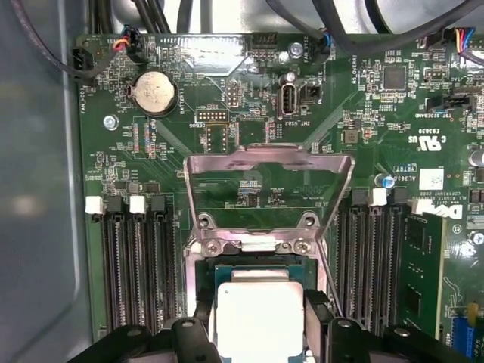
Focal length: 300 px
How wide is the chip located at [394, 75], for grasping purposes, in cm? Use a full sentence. The real width of the chip located at [394, 75] is roughly 1.2 centimeters.
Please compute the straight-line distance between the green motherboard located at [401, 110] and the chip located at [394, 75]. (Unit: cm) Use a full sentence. The real-world distance between the green motherboard located at [401, 110] and the chip located at [394, 75] is approximately 1.8 centimeters.
